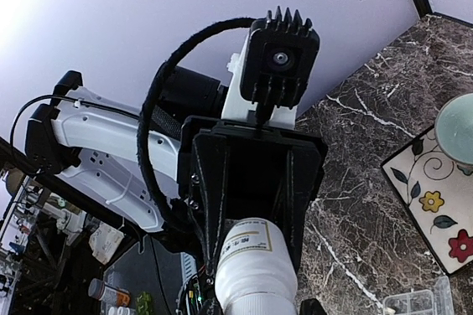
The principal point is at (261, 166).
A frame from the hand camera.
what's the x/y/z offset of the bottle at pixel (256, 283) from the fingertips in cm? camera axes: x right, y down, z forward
-0.2, -1.3, -0.2
